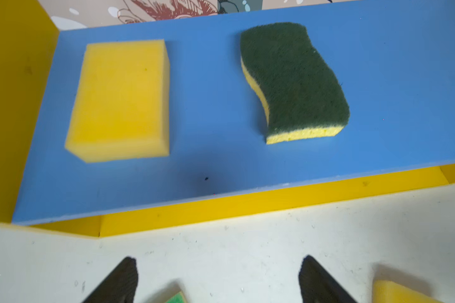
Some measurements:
If this photo were mirrored left-to-right, would the yellow block at (119, 119) then appear to the left of the green-topped sponge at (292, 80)?
no

Taking horizontal pixel position as a number rising toward the right, does the green-topped sponge score higher than the yellow block at (119, 119)?
yes

